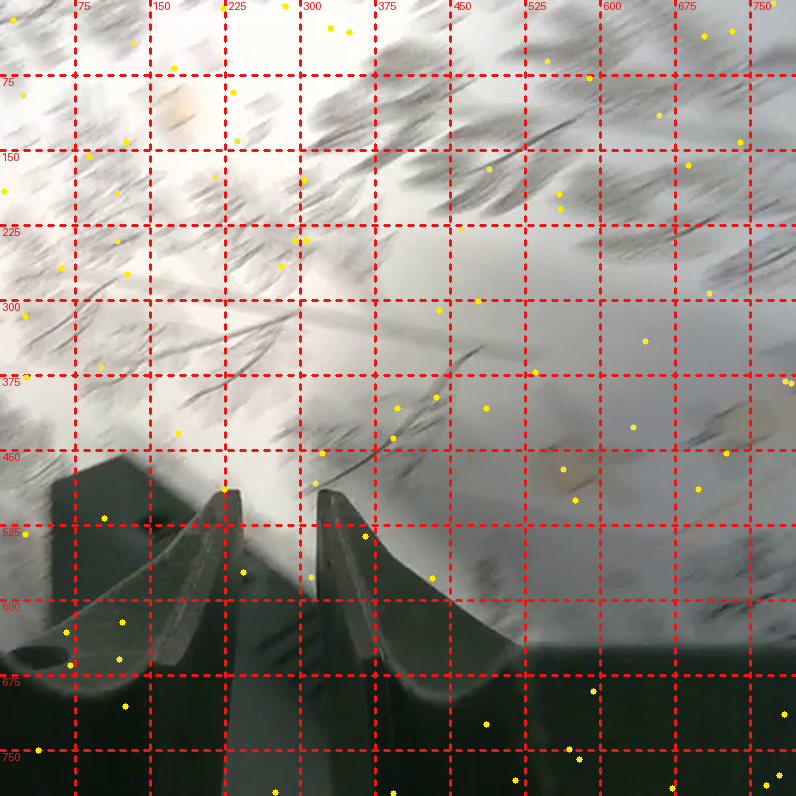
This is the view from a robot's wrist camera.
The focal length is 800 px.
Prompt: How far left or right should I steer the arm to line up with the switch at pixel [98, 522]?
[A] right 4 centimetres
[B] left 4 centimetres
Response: [B]

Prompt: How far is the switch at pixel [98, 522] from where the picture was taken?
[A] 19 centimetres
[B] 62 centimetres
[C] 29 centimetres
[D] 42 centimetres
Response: [A]

